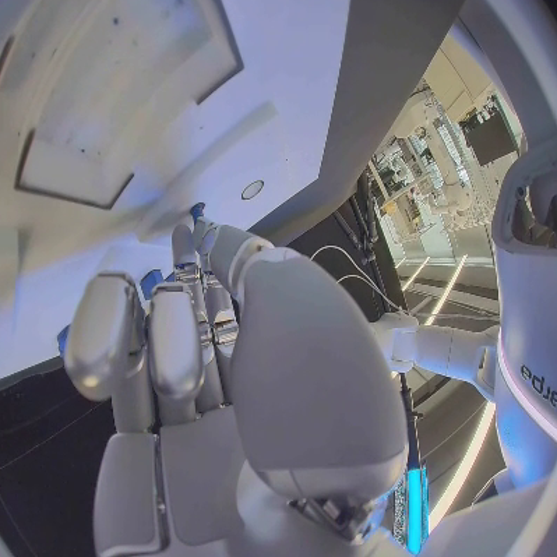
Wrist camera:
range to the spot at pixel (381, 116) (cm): 18
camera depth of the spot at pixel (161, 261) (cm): 16
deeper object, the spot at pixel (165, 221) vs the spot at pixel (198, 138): spot at pixel (165, 221)
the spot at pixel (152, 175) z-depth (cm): 8
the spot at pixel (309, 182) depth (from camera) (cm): 24
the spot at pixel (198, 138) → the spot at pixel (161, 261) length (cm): 12
